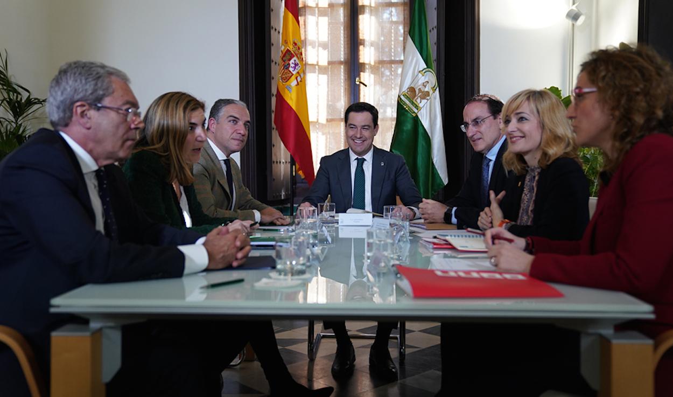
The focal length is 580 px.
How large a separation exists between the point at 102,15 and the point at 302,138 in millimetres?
2108

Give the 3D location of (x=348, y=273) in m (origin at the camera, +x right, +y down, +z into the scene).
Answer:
(0.03, 0.21, 1.62)

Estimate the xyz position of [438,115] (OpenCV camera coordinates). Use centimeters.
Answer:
(95, -77, 534)

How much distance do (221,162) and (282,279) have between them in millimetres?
2226

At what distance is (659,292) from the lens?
1.37 meters

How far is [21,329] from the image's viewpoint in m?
1.41

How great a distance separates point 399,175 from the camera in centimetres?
401

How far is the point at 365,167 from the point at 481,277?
8.75 feet

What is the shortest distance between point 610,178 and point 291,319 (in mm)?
1005

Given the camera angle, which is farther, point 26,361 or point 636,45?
point 636,45

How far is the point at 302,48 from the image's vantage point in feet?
20.2

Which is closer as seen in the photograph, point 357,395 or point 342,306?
point 342,306

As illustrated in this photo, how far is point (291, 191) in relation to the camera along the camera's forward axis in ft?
18.1

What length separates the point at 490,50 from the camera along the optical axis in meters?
5.27

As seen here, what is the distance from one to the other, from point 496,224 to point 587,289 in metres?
1.26

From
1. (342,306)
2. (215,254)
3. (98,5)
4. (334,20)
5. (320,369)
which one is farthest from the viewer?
(334,20)

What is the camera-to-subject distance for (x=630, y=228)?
133 cm

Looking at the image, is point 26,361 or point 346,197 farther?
point 346,197

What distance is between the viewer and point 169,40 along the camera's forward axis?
206 inches

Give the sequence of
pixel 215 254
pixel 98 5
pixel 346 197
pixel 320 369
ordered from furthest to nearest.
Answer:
pixel 98 5
pixel 346 197
pixel 320 369
pixel 215 254

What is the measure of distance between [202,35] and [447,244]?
3.86 meters

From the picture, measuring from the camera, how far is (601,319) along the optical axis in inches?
47.9

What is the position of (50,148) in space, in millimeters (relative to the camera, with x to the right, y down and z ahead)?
(-719, -124, 1449)
